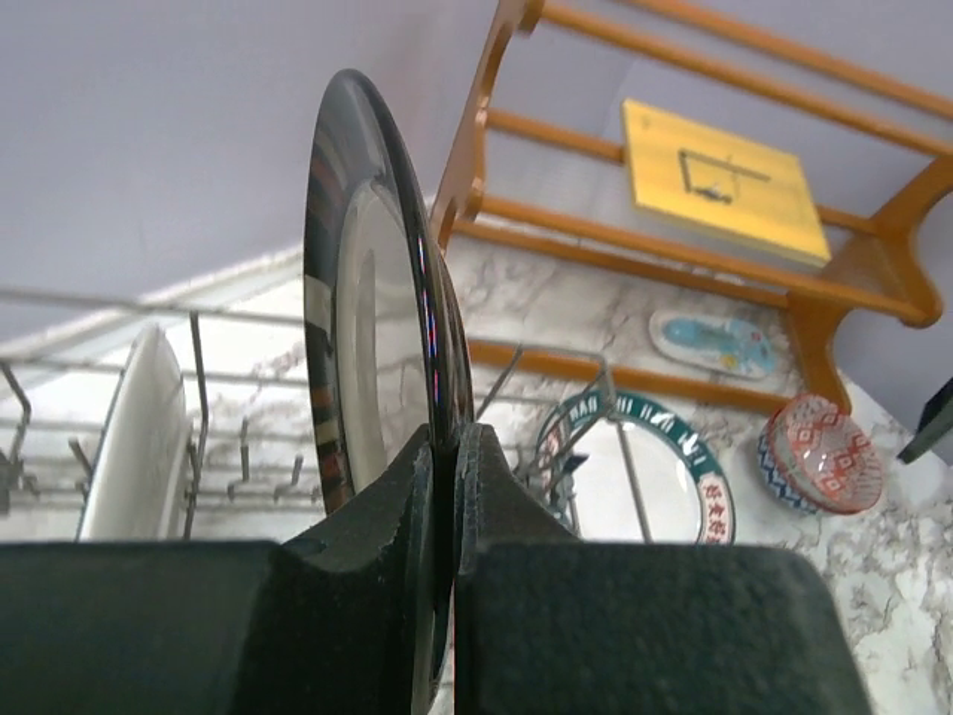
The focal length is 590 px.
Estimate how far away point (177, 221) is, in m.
0.467
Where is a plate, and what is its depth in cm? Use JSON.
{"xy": [682, 484], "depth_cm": 56.2}
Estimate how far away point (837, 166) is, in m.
0.676
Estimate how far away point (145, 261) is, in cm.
47.3
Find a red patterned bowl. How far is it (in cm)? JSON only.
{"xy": [825, 455], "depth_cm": 59.5}
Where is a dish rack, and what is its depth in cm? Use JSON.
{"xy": [273, 490], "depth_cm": 44.4}
